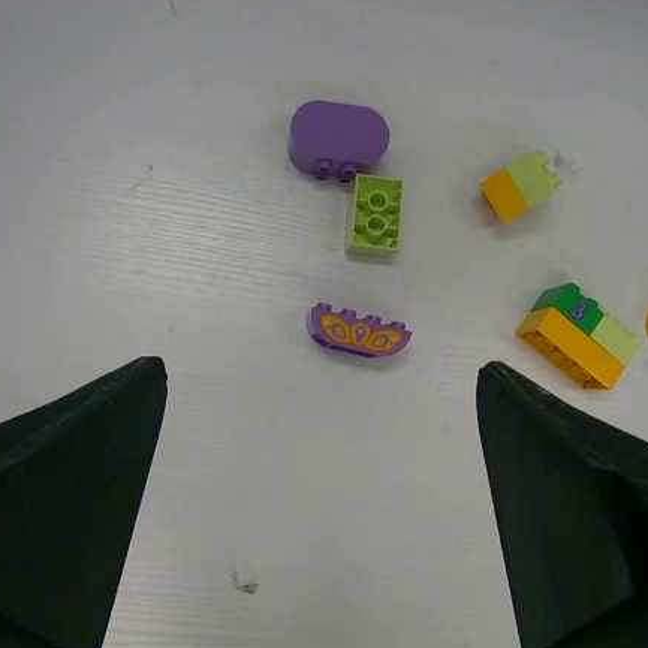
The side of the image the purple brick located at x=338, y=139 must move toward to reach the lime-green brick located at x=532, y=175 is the right.
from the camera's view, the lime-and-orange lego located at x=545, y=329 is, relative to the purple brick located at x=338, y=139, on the right.
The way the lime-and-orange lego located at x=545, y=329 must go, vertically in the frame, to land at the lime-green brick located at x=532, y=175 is up.
